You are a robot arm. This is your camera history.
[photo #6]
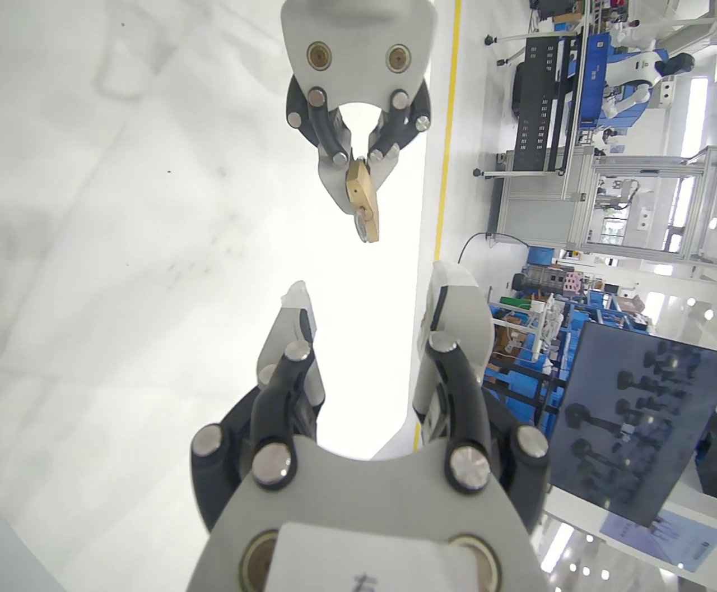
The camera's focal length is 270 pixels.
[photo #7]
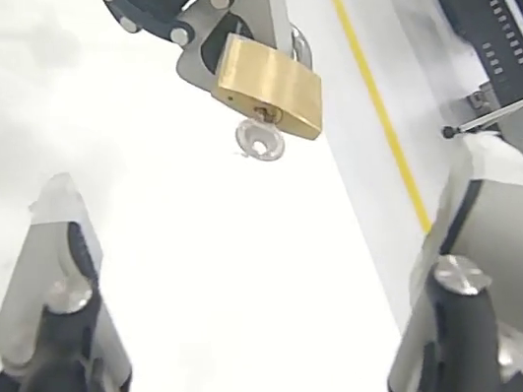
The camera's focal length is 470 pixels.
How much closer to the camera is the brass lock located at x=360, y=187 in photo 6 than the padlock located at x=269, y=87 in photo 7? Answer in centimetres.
2.6
